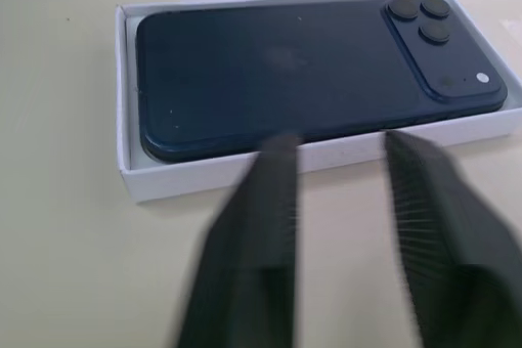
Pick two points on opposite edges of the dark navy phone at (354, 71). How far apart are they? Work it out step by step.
Physical size: about 15.7 cm
Edge pixels: (138, 89), (487, 60)
Apparent size = sqrt((487 - 138)^2 + (89 - 60)^2) = 350 px
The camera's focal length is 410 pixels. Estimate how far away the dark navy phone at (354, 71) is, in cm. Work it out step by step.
Depth = focal length * physical size / apparent size = 410 * 15.7 / 350 = 18.4 cm
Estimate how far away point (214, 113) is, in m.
0.147
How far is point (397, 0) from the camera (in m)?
0.208
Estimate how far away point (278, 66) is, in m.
0.169
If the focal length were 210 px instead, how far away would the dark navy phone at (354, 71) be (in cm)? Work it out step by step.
Depth = focal length * physical size / apparent size = 210 * 15.7 / 350 = 9.4 cm
